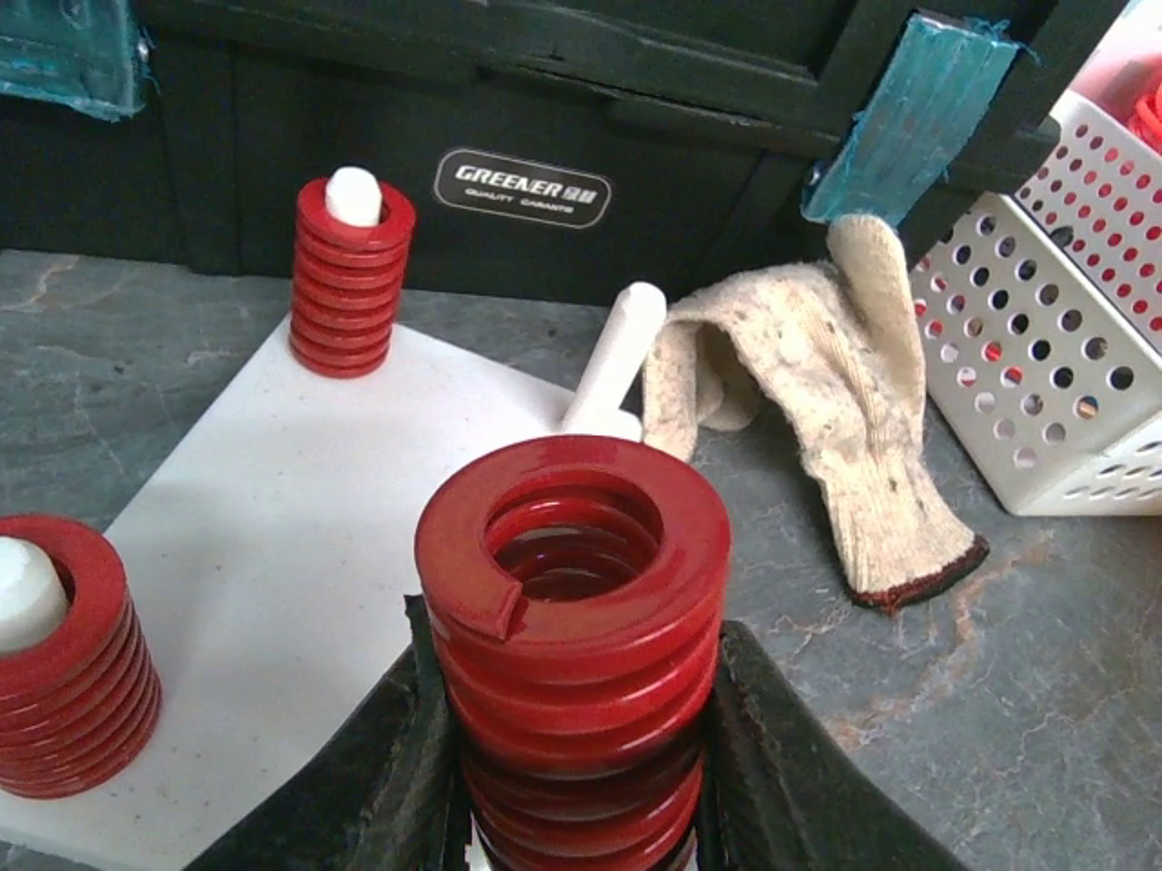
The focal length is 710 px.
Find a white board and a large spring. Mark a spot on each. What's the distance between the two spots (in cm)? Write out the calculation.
White board: pixel (264, 545), depth: about 17.6 cm
Large spring: pixel (574, 552), depth: about 8.4 cm
Offset across the image: about 8.1 cm
Depth offset = 17.6 - 8.4 = 9.2 cm
Distance = sqrt(offset across the image^2 + depth offset^2) = sqrt(8.1^2 + 9.2^2) = 12.3 cm
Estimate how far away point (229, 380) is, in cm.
22.0
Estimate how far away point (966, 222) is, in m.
0.31
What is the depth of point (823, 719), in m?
0.20
